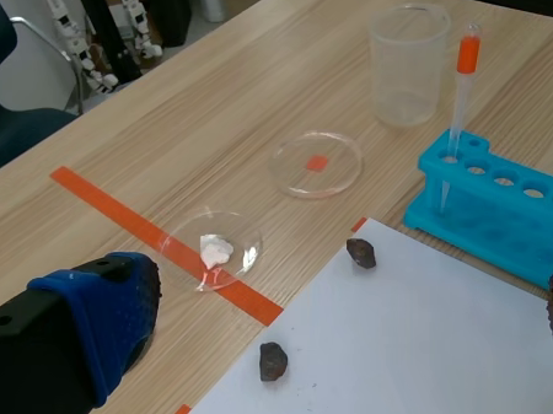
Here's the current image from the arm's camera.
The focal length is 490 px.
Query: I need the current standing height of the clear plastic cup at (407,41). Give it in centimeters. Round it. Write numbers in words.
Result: Nine centimetres
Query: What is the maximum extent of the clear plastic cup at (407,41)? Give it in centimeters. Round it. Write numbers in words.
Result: Eleven centimetres
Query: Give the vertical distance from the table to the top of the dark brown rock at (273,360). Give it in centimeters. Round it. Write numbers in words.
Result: Two centimetres
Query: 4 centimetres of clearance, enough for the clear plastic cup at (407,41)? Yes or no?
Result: No
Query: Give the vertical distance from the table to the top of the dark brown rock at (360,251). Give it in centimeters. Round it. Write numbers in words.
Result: Two centimetres
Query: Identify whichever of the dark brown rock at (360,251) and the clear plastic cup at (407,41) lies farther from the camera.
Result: The clear plastic cup
